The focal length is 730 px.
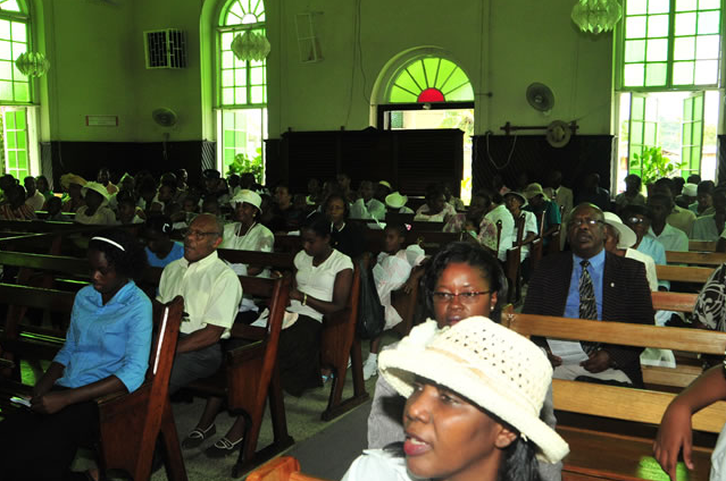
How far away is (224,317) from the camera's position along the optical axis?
379 centimetres

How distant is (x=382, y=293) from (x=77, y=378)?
2877mm

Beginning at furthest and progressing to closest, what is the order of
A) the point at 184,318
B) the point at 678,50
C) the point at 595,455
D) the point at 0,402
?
the point at 678,50 > the point at 184,318 > the point at 0,402 > the point at 595,455

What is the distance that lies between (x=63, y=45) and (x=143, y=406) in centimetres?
1479

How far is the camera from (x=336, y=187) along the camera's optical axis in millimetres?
9278

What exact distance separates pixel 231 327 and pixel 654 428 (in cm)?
217

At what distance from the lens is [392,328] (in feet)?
18.8

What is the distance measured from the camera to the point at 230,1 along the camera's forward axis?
1632 cm

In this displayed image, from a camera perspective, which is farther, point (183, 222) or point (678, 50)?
point (678, 50)

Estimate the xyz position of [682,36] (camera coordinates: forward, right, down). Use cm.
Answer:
(1210, 541, -346)

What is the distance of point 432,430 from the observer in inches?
52.2

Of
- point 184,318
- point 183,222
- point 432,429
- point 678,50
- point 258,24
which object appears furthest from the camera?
point 258,24

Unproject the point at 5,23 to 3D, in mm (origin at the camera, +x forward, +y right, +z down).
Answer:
(15195, -7241, -4405)

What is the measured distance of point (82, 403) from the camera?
299 cm

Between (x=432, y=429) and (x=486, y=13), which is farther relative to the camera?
(x=486, y=13)

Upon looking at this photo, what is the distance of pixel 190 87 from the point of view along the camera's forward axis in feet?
55.4

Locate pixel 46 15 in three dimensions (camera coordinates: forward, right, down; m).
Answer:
(15.60, -6.60, -4.70)

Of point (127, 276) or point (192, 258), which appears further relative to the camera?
point (192, 258)

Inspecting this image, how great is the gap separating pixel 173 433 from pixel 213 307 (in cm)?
76

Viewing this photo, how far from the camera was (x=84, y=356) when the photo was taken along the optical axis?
3235 millimetres

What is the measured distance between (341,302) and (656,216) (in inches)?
117

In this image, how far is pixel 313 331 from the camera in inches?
176

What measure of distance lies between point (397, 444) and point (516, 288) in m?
6.55
